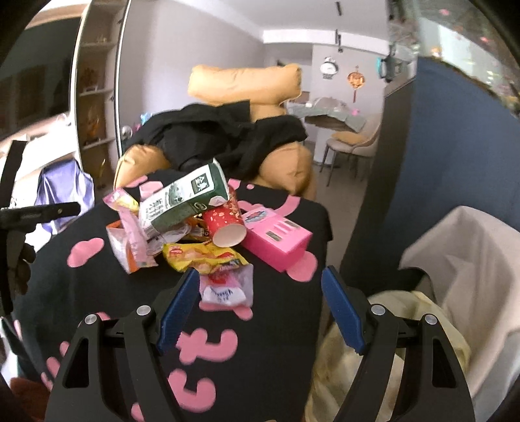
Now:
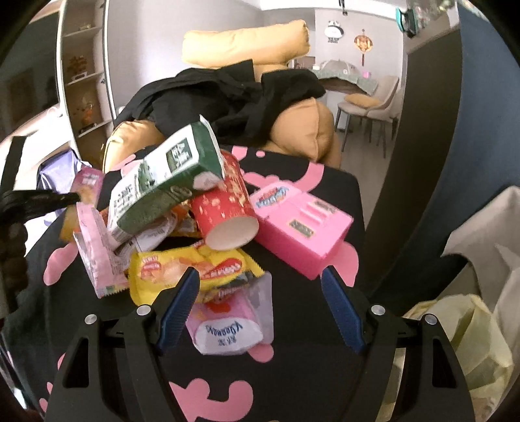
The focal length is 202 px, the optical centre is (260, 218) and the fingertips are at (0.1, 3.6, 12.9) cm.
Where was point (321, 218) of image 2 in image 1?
[288, 231]
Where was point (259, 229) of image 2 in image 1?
[246, 235]
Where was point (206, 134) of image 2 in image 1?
[218, 172]
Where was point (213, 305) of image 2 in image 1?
[214, 280]
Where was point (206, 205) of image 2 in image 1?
[215, 216]
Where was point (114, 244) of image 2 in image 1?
[146, 237]
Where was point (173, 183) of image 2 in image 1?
[196, 200]
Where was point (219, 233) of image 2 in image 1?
[221, 234]
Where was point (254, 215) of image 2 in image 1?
[244, 226]
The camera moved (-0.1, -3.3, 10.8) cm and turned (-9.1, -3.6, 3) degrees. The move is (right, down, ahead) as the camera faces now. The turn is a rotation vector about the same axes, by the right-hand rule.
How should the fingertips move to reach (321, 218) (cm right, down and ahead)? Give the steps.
Same point in image 1: (288, 231)
Lens distortion: small
With the camera's turn undone = (288, 231) rotated by (9.1, 3.6, -3) degrees = (301, 197)
Disparity in y = 197 - 218 = -21 px
Pixels from centre = 197 - 218 = -21 px
Depth = (focal length * move down - pixels from centre * move ahead) / disparity = (202 * (-3.3) - (-21) * 10.8) / (-21) = (-666.6 - (-226.8)) / (-21) = -439.8 / (-21) = 20.9 cm
Right of the camera ≈ 6.6 cm
Down from the camera ≈ 0.0 cm
Offset = (right, down, depth) - fingertips = (6.6, 0.0, 20.9) - (0.1, 3.6, 12.9) = (6.5, -3.6, 8.0) cm
Between the fingers? no
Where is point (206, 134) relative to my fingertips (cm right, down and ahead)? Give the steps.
Same point in image 1: (218, 172)
Lens distortion: too large to triangulate
Estimated depth ≈ 16.0 cm
Right of the camera ≈ -4.7 cm
Down from the camera ≈ -7.3 cm
Offset = (right, down, depth) - fingertips = (-4.7, -7.3, 16.0) - (0.1, 3.6, 12.9) = (-4.8, -10.9, 3.1) cm
Between the fingers? no
